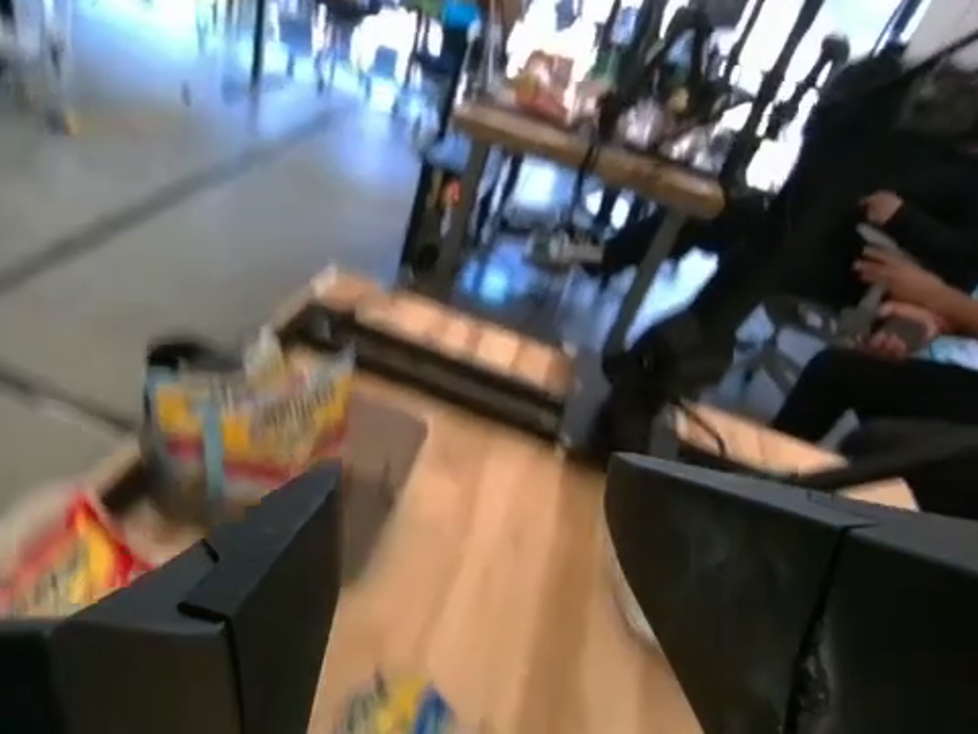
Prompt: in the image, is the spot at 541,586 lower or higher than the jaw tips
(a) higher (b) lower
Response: b

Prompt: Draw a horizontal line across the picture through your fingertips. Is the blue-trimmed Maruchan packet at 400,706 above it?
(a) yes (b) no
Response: b

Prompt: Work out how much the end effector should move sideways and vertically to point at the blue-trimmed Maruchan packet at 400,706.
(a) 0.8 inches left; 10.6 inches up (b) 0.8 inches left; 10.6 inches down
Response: b

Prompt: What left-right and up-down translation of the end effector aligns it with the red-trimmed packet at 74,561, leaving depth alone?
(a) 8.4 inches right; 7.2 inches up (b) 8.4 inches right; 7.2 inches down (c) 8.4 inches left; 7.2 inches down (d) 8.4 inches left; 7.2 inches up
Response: c

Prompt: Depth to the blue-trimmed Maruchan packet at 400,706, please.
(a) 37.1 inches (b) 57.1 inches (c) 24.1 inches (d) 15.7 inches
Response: d

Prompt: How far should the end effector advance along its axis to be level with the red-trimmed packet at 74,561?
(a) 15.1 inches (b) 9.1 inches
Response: b

